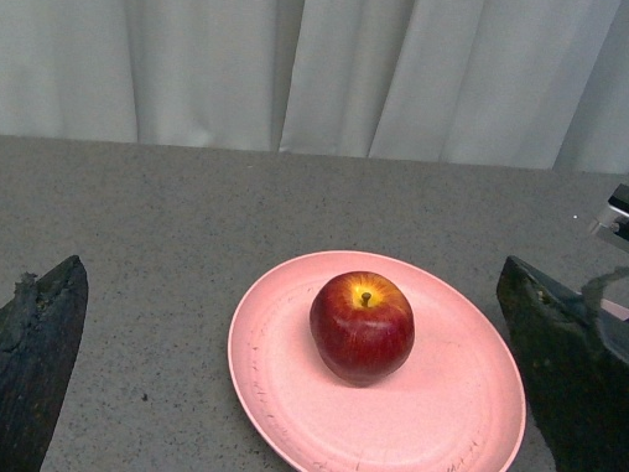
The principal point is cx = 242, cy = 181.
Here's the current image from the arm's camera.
- What translation vector, in cm, points from the camera to the apple? Axes: x forward, y left, z up.
= (35.7, -8.5, -9.7)
